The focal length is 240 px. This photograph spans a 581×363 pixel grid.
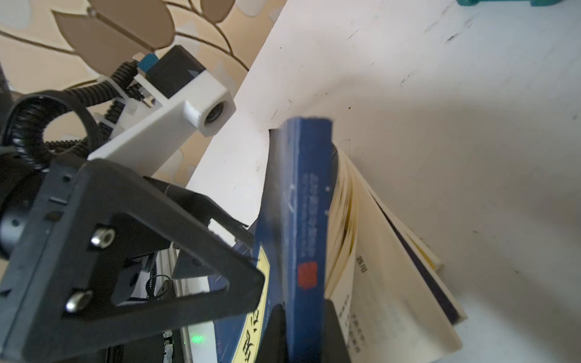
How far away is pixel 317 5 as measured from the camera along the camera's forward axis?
1.098 ft

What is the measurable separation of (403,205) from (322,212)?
0.14 metres

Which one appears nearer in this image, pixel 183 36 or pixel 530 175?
pixel 530 175

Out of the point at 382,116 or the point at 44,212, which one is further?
the point at 382,116

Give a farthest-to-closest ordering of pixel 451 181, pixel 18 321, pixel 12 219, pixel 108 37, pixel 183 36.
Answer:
1. pixel 183 36
2. pixel 108 37
3. pixel 451 181
4. pixel 12 219
5. pixel 18 321

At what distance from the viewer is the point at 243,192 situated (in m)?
0.33

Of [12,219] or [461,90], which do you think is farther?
[461,90]

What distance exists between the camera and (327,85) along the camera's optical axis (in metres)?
0.27

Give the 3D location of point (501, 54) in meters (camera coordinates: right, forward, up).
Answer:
(0.141, 0.156, 0.079)

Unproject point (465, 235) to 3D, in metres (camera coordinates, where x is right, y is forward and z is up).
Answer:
(0.107, 0.144, -0.031)

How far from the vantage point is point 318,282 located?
66mm

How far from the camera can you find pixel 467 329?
0.13m

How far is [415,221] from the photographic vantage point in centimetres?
16.6

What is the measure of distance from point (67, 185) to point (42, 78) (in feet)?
1.43

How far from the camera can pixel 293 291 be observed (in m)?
0.07

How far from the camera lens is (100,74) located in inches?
15.99

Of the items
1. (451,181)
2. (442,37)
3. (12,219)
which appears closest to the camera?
(12,219)

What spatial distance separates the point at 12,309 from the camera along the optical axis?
3.20 inches

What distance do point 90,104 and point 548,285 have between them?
0.27 metres

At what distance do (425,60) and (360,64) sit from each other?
66 mm

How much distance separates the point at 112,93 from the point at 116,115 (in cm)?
1.3

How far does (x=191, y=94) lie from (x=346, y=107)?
0.15 meters

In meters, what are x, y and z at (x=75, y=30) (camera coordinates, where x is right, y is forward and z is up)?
(-0.323, 0.367, 0.212)
